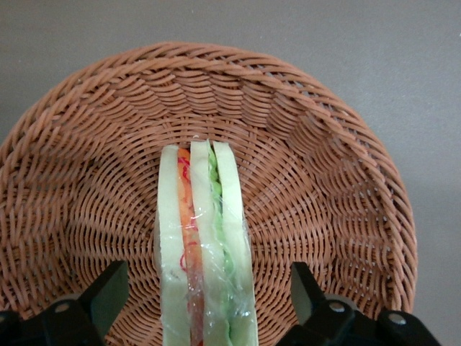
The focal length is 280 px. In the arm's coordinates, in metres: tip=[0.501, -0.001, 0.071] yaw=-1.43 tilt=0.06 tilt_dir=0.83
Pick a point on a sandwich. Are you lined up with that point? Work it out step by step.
Sandwich: pixel (206, 253)
Spot straight below the gripper: (211, 266)
Offset right in the image: about -0.002 m
Offset up in the image: about 0.011 m
Image right, in the arm's axes = (cos(yaw), sin(yaw)) = (cos(-1.43), sin(-1.43)) = (0.140, -0.990)
Image up, in the arm's axes = (-sin(yaw), cos(yaw)) = (0.990, 0.140)
Move = offset right * image right + offset up * image up = -0.002 * (0.140, -0.990) + 0.011 * (0.990, 0.140) = (0.011, 0.004) m
Target = tip + move = (0.501, -0.001) + (0.011, 0.004) = (0.512, 0.003) m
Distance to move = sqrt(0.011^2 + 0.004^2) = 0.012 m
Lined up (within 0.02 m)? 0.012 < 0.02, so yes
